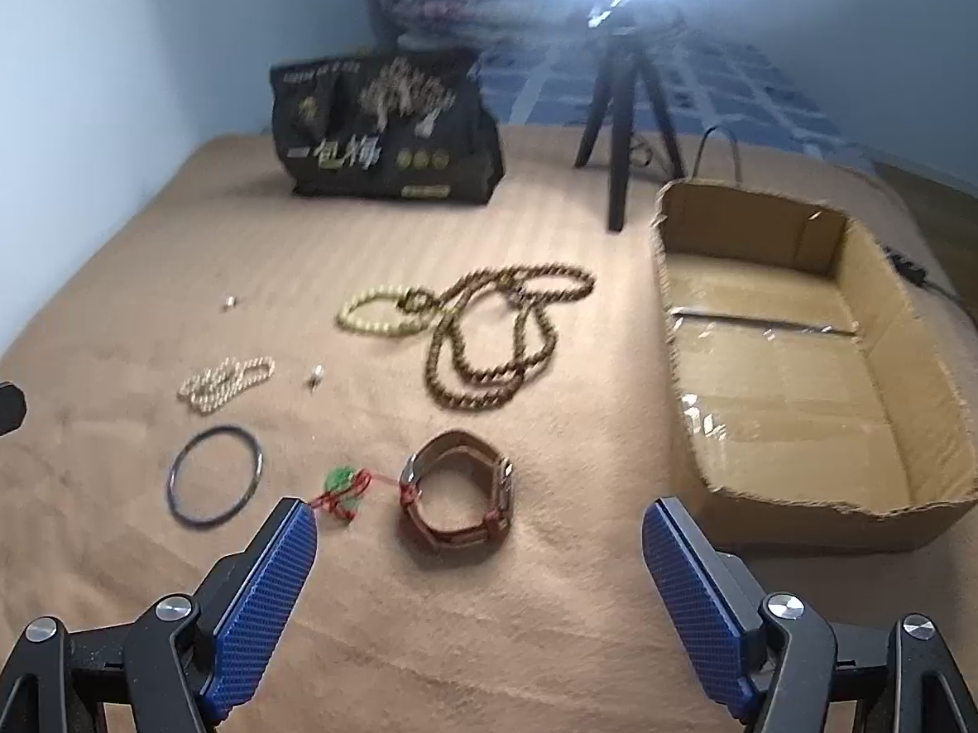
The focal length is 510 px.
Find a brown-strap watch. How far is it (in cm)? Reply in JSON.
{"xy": [441, 447], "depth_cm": 26.3}
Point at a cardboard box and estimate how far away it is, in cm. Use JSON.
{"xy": [818, 406], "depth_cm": 25.9}
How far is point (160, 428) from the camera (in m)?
0.298
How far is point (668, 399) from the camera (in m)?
0.279
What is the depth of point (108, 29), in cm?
40.8
